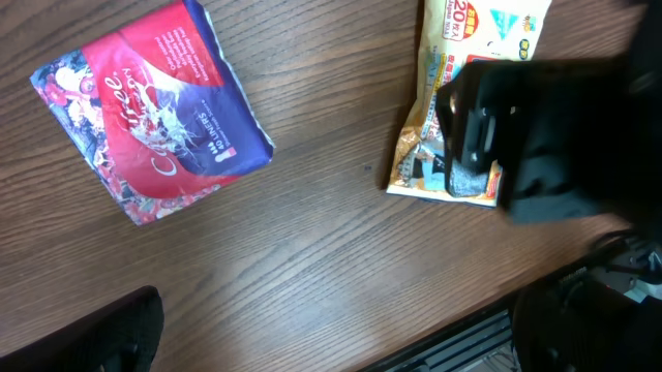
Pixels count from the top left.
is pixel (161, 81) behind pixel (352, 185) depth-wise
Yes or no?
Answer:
no
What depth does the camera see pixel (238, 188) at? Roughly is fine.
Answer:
32 cm
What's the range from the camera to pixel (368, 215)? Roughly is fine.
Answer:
37 cm
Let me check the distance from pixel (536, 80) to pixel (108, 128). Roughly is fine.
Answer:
26 cm
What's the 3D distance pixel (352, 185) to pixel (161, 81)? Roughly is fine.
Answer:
20 cm
